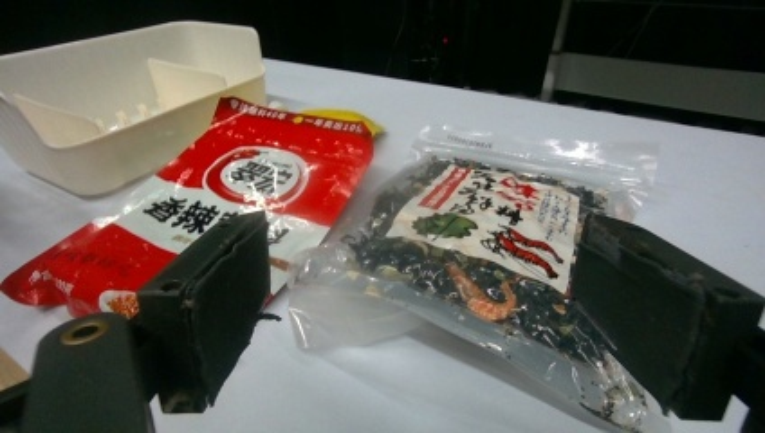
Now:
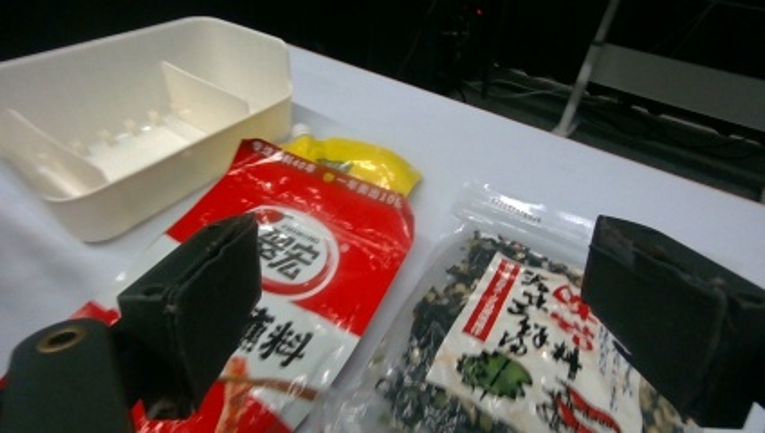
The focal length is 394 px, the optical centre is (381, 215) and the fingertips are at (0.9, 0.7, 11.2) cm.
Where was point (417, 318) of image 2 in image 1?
[378, 202]
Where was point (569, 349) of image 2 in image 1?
[511, 209]
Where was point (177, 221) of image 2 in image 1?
[166, 166]
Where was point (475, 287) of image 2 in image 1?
[430, 183]
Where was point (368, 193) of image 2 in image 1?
[333, 126]
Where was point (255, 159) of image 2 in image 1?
[233, 114]
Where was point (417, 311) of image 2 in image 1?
[378, 198]
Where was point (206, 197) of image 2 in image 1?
[191, 147]
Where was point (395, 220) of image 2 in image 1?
[357, 143]
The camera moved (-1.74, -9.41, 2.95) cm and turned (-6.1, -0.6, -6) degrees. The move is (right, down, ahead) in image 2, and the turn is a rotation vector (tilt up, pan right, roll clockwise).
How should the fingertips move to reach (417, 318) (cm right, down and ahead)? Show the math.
Same point in image 1: (378, 202)
Lens distortion: small
Corrected for the turn = (378, 202) rotated by (6.1, 0.6, 6) degrees = (386, 160)
Shift in y = 160 - 318 = -158 px
Pixels from centre = 160 - 215 = -55 px
Depth = (focal length * move down - pixels from centre * move ahead) / shift = (394 * (-9.41) - (-55) * 2.95) / (-158) = (-3707.54 - (-162.25)) / (-158) = -3545.29 / (-158) = 22.4 cm
Right of the camera = (x - centre x) * depth / focal length = (417 - 381) * 22.4 / 394 = 2.0 cm
Down from the camera = (y - centre y) * depth / focal length = (318 - 215) * 22.4 / 394 = 5.9 cm
Offset = (right, down, depth) - fingertips = (2.0, 5.9, 22.4) - (0.9, 0.7, 11.2) = (1.1, 5.2, 11.2) cm
Would closing now pinch that exact spot? no
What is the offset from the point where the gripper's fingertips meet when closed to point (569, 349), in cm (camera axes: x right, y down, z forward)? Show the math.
Same point in image 1: (511, 209)
Lens distortion: small
Corrected for the turn = (511, 209) rotated by (6.1, 0.6, 6) degrees = (518, 181)
Shift in y = 181 - 349 = -168 px
Pixels from centre = 181 - 215 = -34 px
Depth = (focal length * move down - pixels from centre * move ahead) / shift = (394 * (-9.41) - (-34) * 2.95) / (-168) = (-3707.54 - (-100.3)) / (-168) = -3607.24 / (-168) = 21.5 cm
Right of the camera = (x - centre x) * depth / focal length = (569 - 381) * 21.5 / 394 = 10.3 cm
Down from the camera = (y - centre y) * depth / focal length = (349 - 215) * 21.5 / 394 = 7.3 cm
Offset = (right, down, depth) - fingertips = (10.3, 7.3, 21.5) - (0.9, 0.7, 11.2) = (9.4, 6.6, 10.3) cm
Would closing now pinch that exact spot? no
